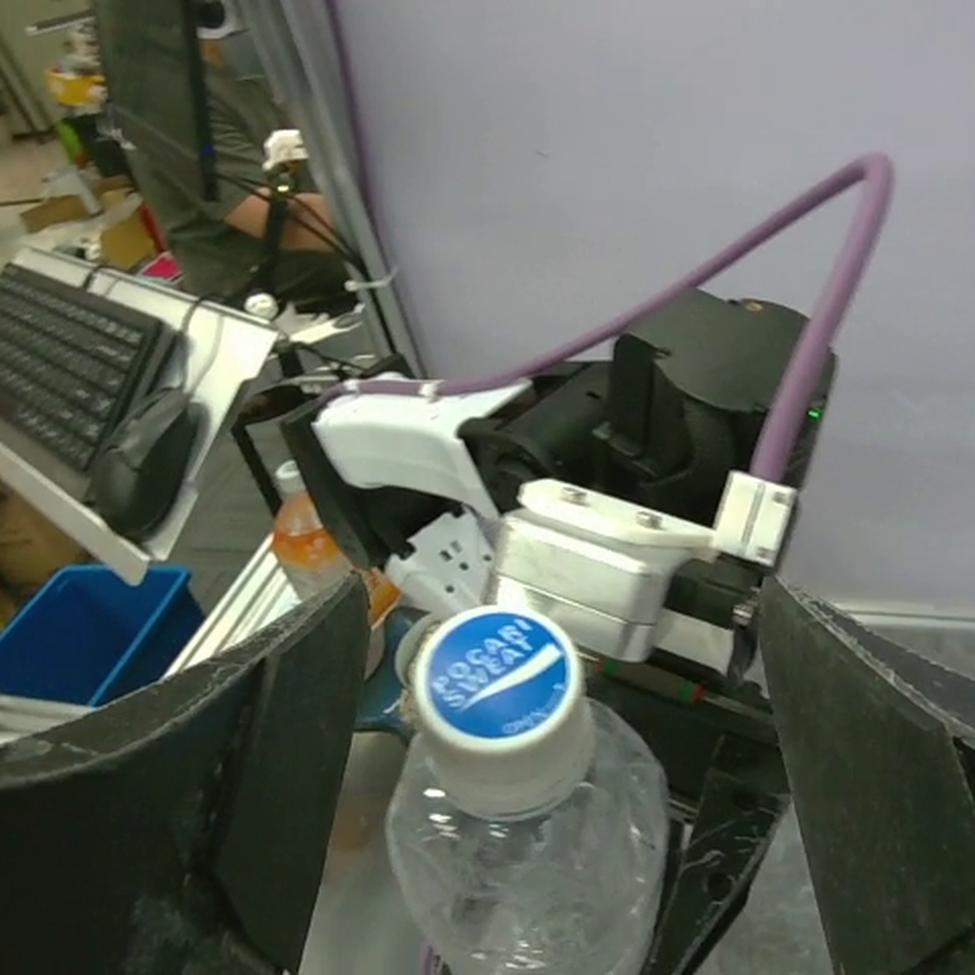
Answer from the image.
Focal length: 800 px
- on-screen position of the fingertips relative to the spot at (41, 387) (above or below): Below.
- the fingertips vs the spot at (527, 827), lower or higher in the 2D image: Higher.
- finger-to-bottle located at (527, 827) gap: 0.043 m.
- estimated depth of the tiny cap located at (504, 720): 0.129 m.
